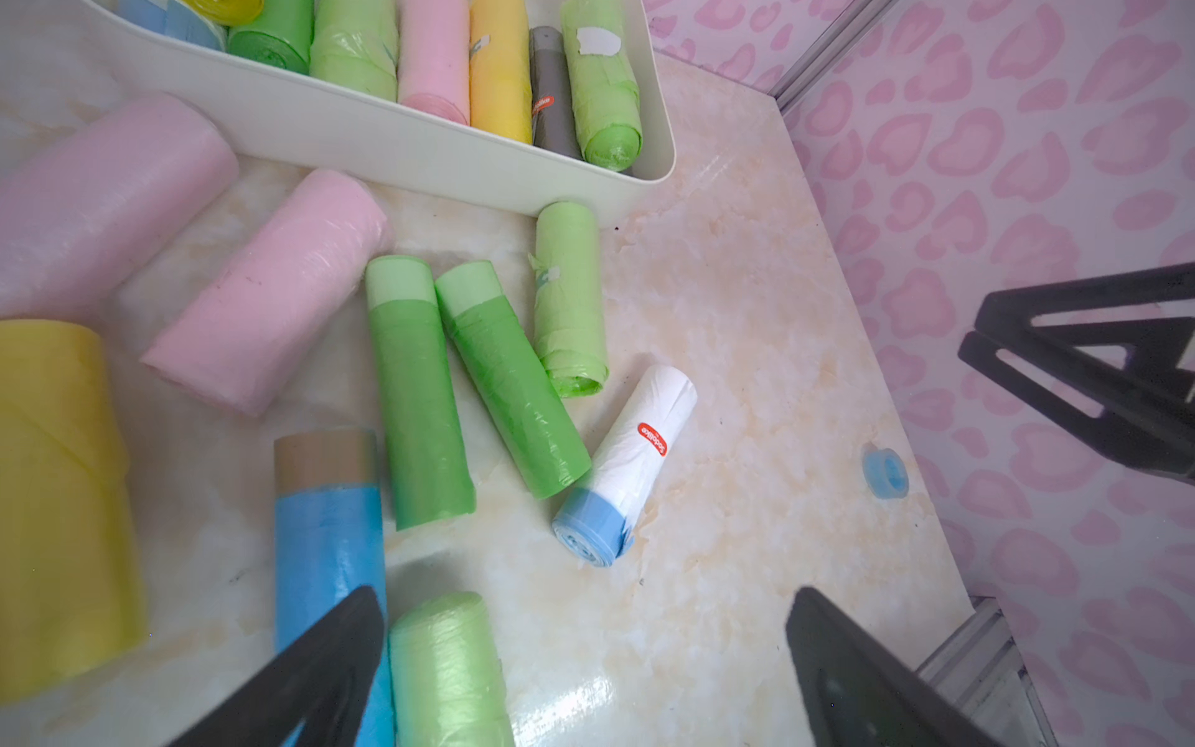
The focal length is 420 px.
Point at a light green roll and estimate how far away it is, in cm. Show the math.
Pixel: (566, 263)
Edges: (560, 202), (574, 397)
Size in the image = sqrt((574 - 560)^2 + (397 - 202)^2) = 196 px
Physical size ≈ 13.7 cm
Distance = focal length * physical size / size in the image = 420 * 13.7 / 196 = 29.4 cm
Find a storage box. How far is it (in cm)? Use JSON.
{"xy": [288, 117], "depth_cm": 22.9}
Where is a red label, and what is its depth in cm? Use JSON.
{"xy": [649, 434], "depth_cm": 29.0}
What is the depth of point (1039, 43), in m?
0.456
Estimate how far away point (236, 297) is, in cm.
19.8
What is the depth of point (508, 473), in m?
0.276
